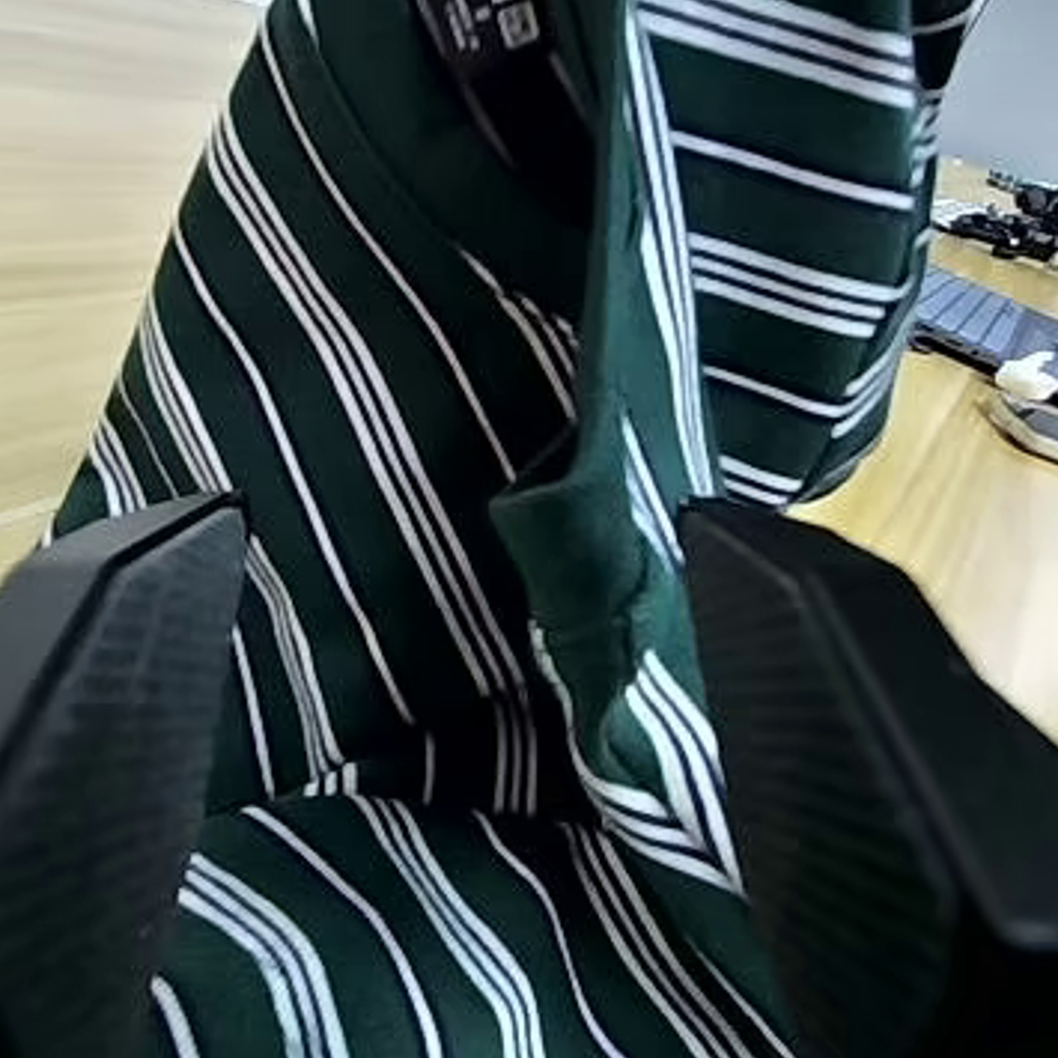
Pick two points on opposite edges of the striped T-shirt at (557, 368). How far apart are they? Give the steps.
True size ≈ 13.2 cm
Opposite edges: (149, 296), (880, 425)
Size in the image = sqrt((880 - 149)^2 + (425 - 296)^2) = 742 px
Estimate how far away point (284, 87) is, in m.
0.145
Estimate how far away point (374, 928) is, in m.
0.142
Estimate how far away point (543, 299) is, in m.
0.139
